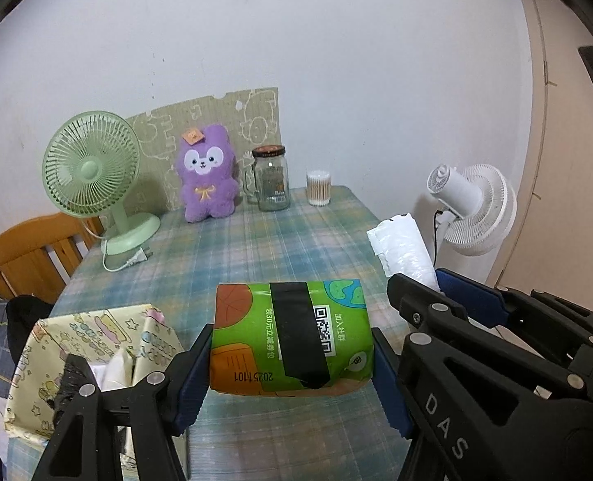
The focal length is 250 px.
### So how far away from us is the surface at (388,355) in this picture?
~3.4 inches

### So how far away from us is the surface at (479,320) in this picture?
~4.0 inches

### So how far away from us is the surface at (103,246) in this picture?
~19.1 inches

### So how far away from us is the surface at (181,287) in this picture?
~14.7 inches

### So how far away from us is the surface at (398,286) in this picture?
~4.8 inches

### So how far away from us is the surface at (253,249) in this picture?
~17.7 inches

